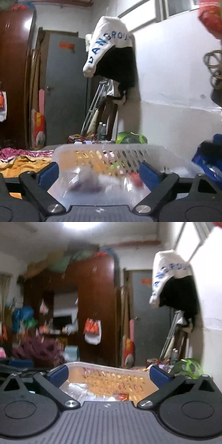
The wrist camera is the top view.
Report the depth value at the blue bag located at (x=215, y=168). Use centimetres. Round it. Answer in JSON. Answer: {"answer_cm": 58}
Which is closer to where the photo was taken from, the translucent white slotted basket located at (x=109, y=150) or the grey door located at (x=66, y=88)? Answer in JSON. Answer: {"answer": "translucent white slotted basket"}
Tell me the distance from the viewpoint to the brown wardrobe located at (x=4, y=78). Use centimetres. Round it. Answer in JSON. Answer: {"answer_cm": 175}
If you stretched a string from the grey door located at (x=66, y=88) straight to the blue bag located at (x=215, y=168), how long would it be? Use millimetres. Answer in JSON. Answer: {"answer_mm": 2436}
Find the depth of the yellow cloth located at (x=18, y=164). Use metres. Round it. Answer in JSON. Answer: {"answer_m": 0.82}
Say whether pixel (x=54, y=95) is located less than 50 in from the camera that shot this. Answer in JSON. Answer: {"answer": false}
